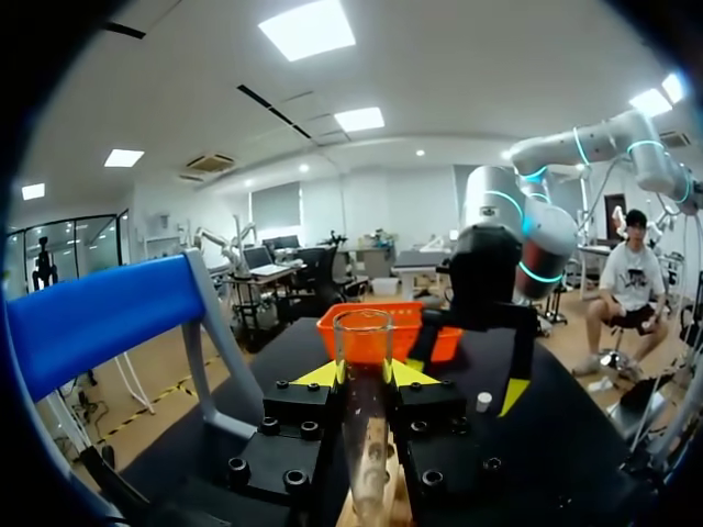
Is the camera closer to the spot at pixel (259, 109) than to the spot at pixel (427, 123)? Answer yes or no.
Yes
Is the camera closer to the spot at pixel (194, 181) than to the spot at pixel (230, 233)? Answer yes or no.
Yes
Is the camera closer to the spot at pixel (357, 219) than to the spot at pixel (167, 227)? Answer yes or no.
No
